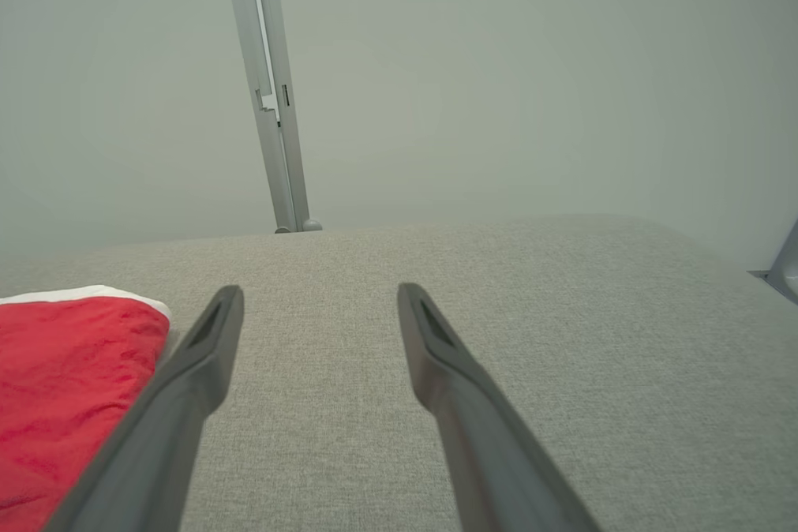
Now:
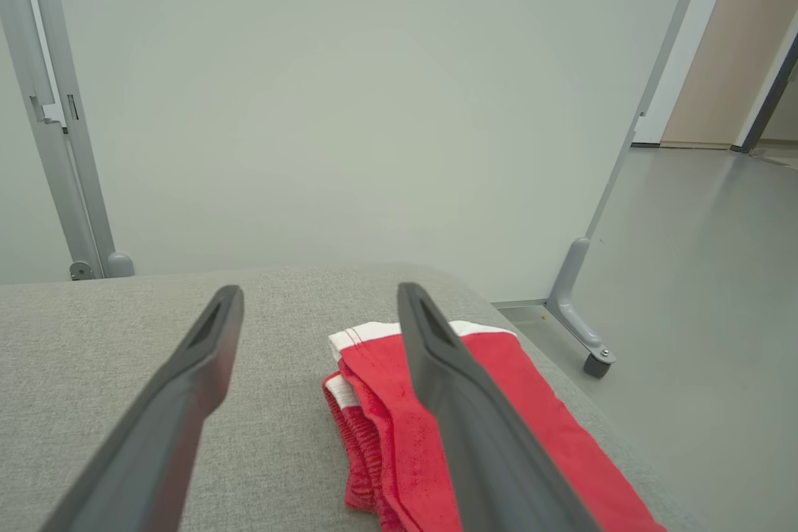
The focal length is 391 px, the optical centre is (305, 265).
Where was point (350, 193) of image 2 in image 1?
[533, 154]
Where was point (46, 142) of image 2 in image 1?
[264, 126]
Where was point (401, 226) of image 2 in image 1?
[590, 186]
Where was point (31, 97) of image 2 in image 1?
[256, 90]
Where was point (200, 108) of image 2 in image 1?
[390, 83]
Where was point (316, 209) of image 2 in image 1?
[496, 172]
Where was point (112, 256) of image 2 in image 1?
[306, 223]
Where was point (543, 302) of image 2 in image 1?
[764, 274]
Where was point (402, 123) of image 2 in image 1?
[597, 76]
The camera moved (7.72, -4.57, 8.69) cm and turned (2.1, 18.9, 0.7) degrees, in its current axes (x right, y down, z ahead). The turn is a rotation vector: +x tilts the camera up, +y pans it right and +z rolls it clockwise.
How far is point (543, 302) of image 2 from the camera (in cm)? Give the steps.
Same point in image 1: (764, 274)
Lens distortion: too large to triangulate
Depth by eye ≈ 88.7 cm
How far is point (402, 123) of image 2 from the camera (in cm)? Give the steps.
Same point in image 1: (597, 76)
Lens distortion: too large to triangulate
Depth by eye ≈ 64.1 cm
